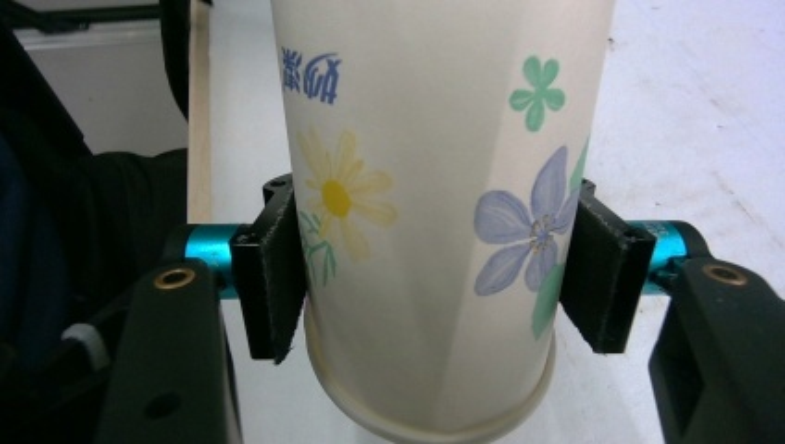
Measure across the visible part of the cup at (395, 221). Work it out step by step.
Real size ~ 5.5 cm
Edge pixels: (299, 221), (573, 221)
Size in the image = 573 - 299 = 274 px
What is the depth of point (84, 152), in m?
0.430
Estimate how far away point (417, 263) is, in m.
0.072
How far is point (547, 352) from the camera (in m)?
0.096
